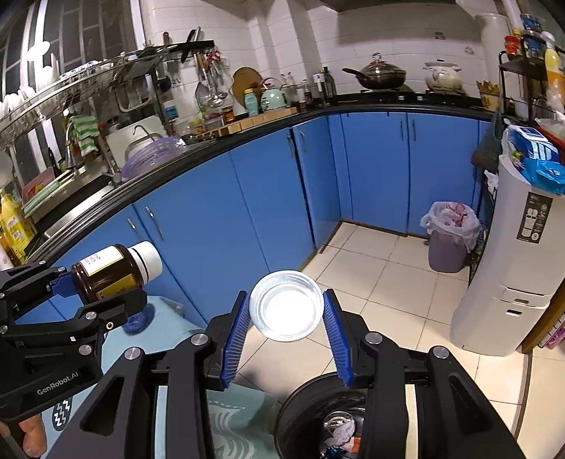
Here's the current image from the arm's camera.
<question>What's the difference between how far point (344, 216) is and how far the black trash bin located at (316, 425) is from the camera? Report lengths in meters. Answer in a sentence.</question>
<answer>Seen from the camera, point (344, 216) lies further off than the black trash bin located at (316, 425) by about 1.110 metres.</answer>
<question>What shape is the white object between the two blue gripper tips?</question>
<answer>It is round, like a disc.</answer>
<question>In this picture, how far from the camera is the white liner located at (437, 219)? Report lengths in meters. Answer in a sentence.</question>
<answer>The white liner located at (437, 219) appears at a camera distance of 0.898 metres.</answer>
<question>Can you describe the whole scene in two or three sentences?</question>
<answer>This is a kitchen with fitted cabinets beneath a dark worktop that runs around a corner, with cookware and utensils on and above it. The floor is covered in pale tiles, and a lined waste bin stands near the cabinets. Black gripper arms reach in from the bottom of the view, and a brown bottle is at the left.</answer>
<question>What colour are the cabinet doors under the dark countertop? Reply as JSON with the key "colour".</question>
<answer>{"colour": "blue"}</answer>
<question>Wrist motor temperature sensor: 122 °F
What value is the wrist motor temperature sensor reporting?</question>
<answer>The wrist motor temperature sensor is reporting 122 °F.</answer>
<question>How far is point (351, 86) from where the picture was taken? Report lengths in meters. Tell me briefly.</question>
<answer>Point (351, 86) sits 1.438 metres from the camera.</answer>
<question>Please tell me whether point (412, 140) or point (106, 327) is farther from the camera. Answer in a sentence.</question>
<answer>From the camera's viewpoint, the farther of point (412, 140) and point (106, 327) is point (412, 140).</answer>
